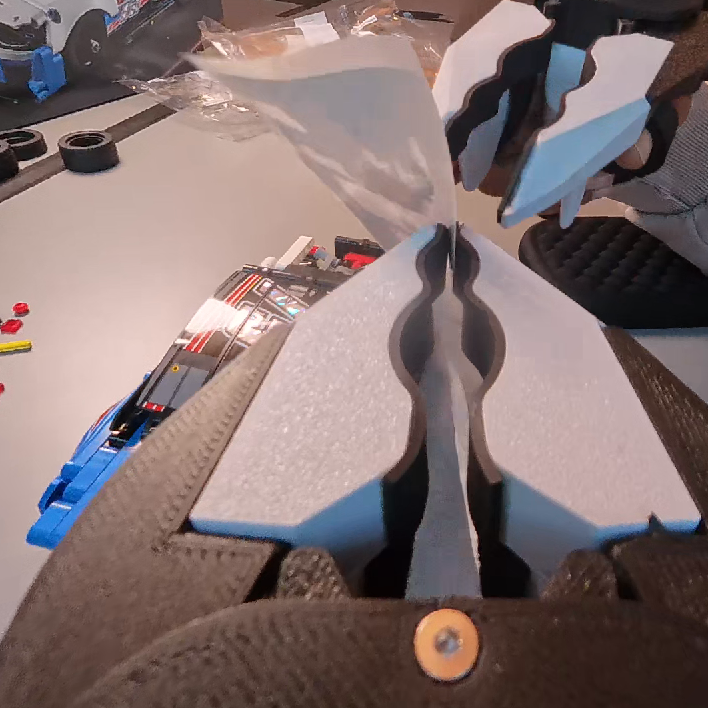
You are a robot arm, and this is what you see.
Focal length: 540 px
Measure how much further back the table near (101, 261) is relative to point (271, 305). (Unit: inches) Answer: 5.9
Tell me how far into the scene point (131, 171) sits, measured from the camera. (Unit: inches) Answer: 20.1
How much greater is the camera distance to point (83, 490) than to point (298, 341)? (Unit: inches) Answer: 5.1
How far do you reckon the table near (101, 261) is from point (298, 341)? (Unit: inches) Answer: 14.3
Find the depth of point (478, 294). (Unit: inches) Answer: 4.0
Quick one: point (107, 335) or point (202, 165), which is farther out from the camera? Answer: point (202, 165)
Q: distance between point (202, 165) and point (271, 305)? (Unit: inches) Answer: 12.5
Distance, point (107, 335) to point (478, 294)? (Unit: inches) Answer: 12.0
